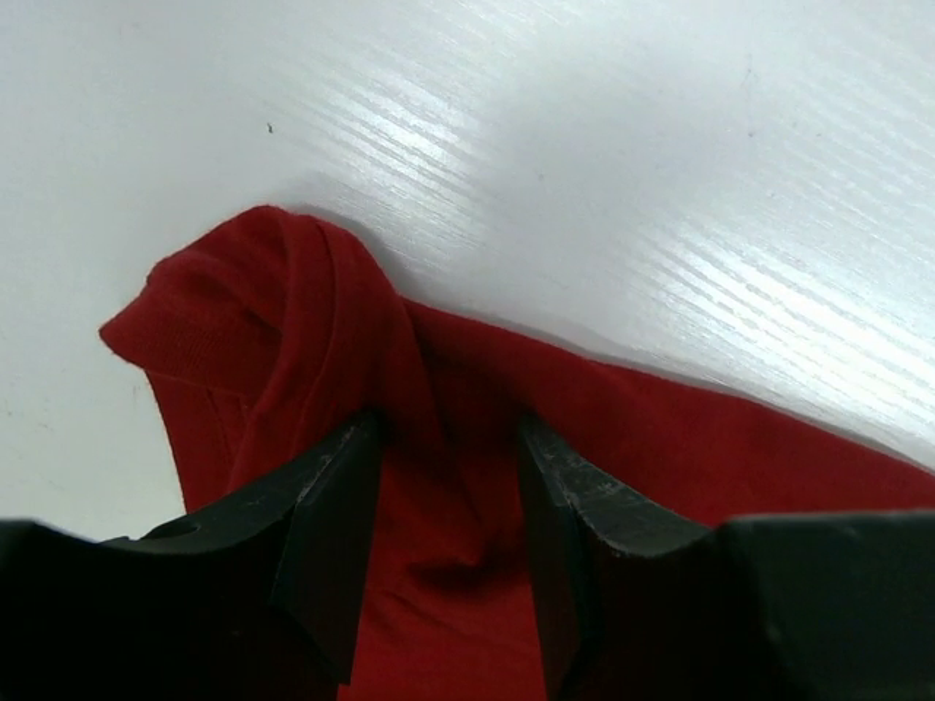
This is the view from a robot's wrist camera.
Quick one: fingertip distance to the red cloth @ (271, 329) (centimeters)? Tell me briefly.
The distance separating the red cloth @ (271, 329) from the fingertips is 5.0 cm.

